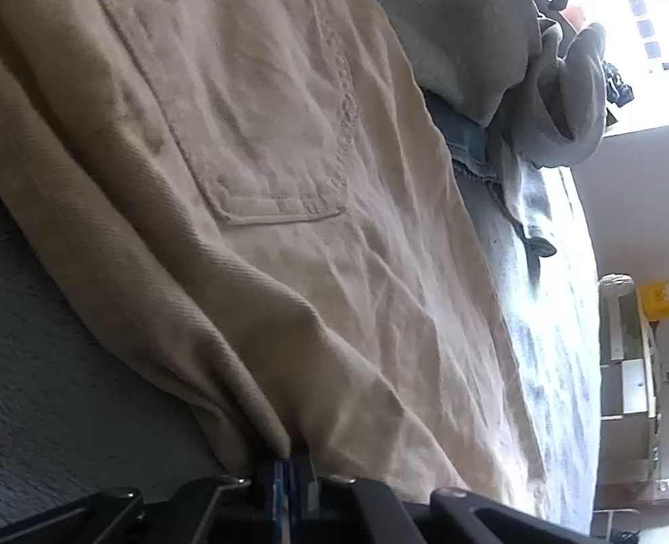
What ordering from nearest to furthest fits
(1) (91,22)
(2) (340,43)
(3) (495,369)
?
(1) (91,22) → (2) (340,43) → (3) (495,369)

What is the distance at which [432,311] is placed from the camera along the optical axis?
242mm

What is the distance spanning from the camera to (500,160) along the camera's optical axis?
0.448 meters

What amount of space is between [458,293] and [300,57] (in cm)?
17.2

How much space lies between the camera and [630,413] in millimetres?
1677

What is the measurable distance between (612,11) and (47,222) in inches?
119.39

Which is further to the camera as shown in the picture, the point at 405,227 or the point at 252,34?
the point at 405,227

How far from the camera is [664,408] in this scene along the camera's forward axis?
2056 mm

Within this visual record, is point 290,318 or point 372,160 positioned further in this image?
point 372,160

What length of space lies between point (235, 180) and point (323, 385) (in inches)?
2.56

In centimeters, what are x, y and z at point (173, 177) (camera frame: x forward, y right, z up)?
(12.0, -3.9, 2.4)

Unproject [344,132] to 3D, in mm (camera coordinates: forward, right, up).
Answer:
(215, 5, 61)

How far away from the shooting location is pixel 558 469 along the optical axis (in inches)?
21.40

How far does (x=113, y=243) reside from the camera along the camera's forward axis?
4.06 inches

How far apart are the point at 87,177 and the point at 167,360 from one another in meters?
0.047

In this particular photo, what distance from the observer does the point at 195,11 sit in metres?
0.136

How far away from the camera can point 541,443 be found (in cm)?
46.6

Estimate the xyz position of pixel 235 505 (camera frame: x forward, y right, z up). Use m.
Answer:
(0.095, -0.020, -0.048)

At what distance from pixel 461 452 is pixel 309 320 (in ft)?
0.501

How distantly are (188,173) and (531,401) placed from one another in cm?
42.0

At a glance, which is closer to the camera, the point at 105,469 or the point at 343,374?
the point at 105,469

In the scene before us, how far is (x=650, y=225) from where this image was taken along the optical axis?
2.123 m

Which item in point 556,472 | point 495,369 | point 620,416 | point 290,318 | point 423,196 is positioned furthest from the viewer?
point 620,416
